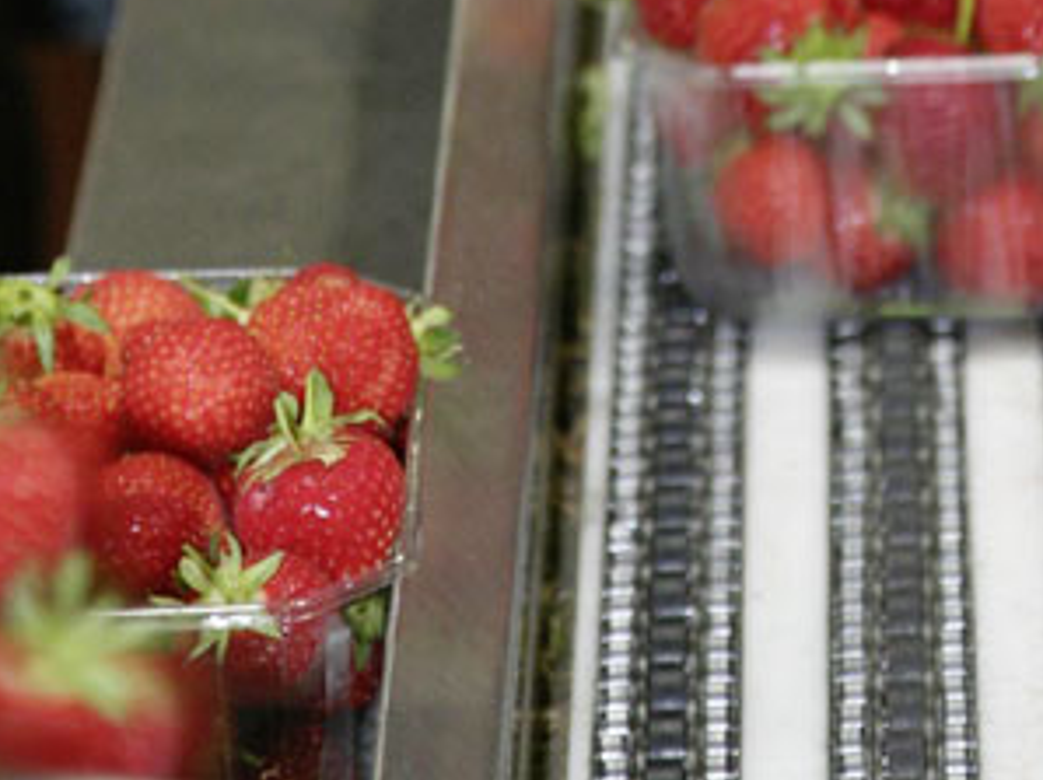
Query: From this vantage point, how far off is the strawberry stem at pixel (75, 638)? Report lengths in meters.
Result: 0.659 m.
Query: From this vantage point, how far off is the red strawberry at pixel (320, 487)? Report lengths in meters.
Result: 0.782 m.
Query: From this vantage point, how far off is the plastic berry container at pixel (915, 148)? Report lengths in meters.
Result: 0.915 m.
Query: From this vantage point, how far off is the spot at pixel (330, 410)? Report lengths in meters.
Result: 0.802 m.
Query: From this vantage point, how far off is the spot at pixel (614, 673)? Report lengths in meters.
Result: 0.856 m.
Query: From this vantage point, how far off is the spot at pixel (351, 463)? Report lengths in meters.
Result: 0.786 m.
